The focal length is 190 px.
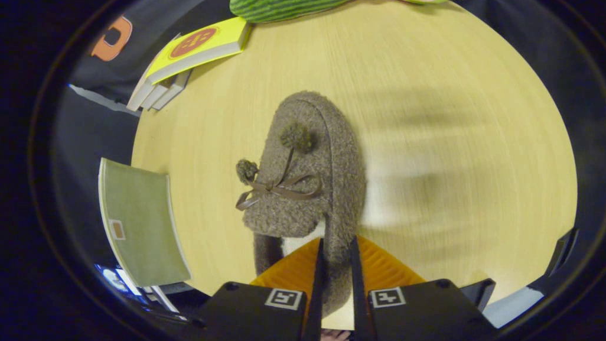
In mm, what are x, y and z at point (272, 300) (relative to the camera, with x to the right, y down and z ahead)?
(-17, 64, 65)

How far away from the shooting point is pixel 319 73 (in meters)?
0.24

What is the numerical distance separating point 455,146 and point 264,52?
0.38 m

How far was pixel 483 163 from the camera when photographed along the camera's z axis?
5.42 inches

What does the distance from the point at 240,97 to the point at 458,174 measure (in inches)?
13.59

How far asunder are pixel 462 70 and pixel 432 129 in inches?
4.75

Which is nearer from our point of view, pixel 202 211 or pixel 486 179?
pixel 486 179

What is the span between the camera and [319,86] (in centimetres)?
23.9

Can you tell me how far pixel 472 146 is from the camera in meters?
0.14

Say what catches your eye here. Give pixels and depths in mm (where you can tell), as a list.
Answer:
- fuzzy grey-brown slipper (307, 177)
- yellow cover (194, 53)
- round wooden table (436, 94): 170 mm

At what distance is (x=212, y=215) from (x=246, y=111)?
19.8 cm

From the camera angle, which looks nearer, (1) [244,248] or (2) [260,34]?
(1) [244,248]

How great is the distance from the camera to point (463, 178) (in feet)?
0.48

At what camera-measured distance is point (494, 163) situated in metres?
0.13

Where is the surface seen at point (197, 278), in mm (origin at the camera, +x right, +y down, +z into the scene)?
(-241, 258, 306)

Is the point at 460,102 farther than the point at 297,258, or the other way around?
the point at 460,102

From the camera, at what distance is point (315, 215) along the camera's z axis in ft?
0.48

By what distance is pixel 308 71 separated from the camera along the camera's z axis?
0.25m
